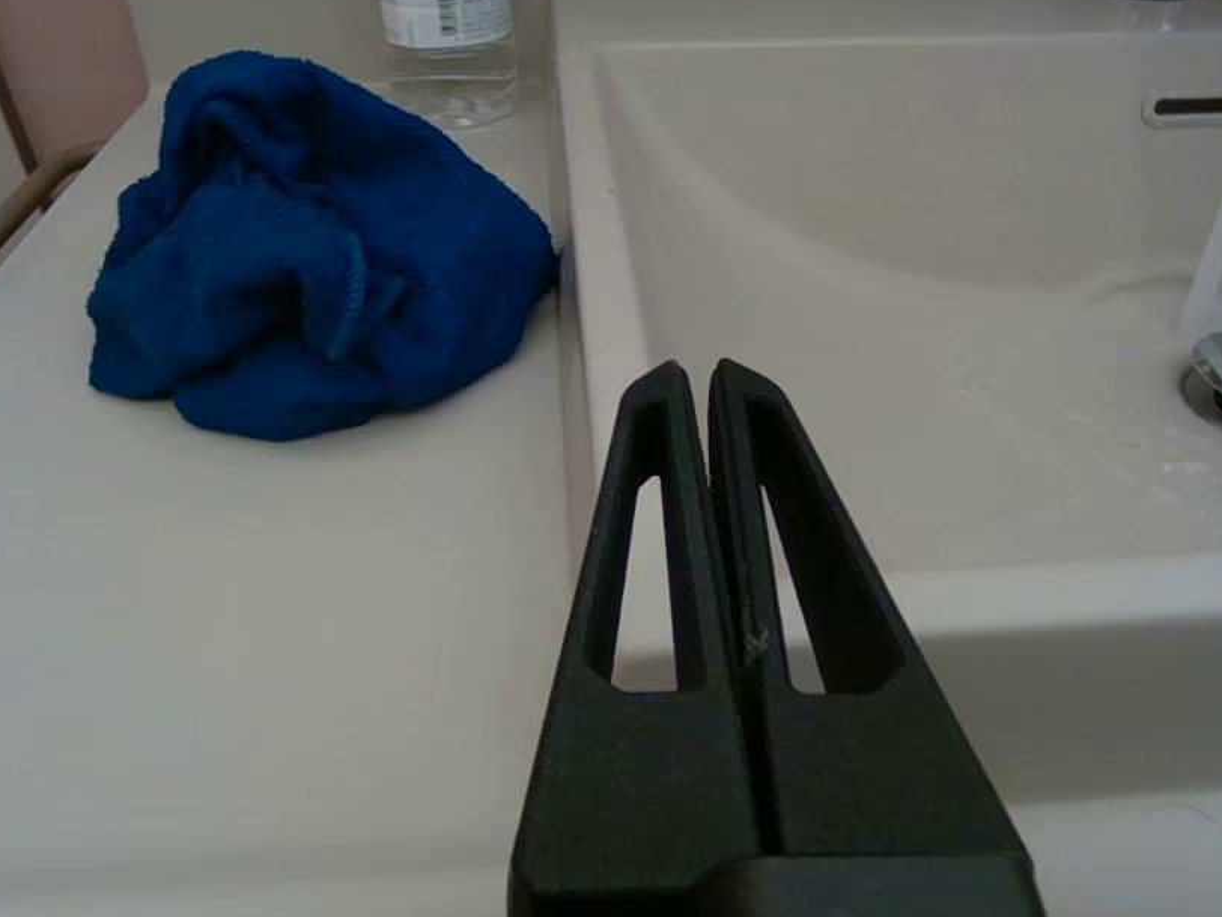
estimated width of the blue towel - 0.14 metres.
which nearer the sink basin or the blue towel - The blue towel.
